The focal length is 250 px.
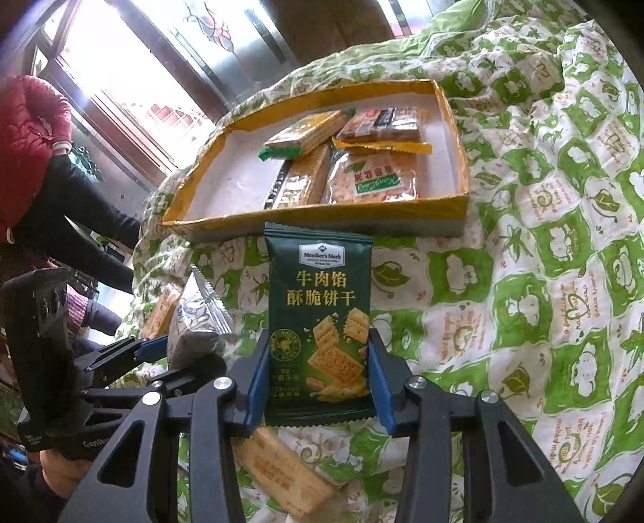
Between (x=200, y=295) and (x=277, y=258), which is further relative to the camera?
(x=200, y=295)

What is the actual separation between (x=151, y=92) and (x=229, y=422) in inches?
175.88

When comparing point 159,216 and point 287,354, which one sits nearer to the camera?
point 287,354

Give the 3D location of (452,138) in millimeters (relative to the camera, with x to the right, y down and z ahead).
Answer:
(98, -98, 145)

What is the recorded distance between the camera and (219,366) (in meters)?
0.139

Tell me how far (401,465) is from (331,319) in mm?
82

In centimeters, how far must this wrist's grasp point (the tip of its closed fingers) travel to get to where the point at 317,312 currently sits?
3.1

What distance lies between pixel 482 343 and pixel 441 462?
71 millimetres

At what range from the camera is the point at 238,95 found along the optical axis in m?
0.992

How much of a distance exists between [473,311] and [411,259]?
50mm

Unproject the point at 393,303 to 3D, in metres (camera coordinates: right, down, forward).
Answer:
(0.045, 0.020, 0.144)

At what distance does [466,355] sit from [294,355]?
0.274 feet

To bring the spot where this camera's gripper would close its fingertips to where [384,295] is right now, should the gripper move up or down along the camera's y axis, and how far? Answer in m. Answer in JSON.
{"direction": "up", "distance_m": 0.021}

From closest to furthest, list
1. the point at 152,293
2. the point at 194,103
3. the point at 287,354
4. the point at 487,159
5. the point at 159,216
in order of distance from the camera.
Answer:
the point at 287,354 < the point at 487,159 < the point at 152,293 < the point at 159,216 < the point at 194,103

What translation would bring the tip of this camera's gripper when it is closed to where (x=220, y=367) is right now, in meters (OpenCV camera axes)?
(-0.064, 0.025, 0.011)

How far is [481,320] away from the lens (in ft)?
0.355

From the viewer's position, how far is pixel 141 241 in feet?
1.052

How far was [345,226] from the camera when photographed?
15.9cm

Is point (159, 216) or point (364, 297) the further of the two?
point (159, 216)

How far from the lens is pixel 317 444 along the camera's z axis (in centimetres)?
12.6

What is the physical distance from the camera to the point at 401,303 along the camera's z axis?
0.142 meters

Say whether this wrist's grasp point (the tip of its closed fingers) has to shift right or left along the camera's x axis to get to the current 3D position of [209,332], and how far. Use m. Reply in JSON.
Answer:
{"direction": "left", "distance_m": 0.062}

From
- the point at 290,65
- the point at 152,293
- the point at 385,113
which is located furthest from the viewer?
the point at 290,65

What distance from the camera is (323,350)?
0.103 meters

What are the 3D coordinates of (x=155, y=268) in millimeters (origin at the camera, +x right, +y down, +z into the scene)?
(-217, -3, 276)

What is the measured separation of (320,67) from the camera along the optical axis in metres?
0.397

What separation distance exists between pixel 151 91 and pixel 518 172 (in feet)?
14.637
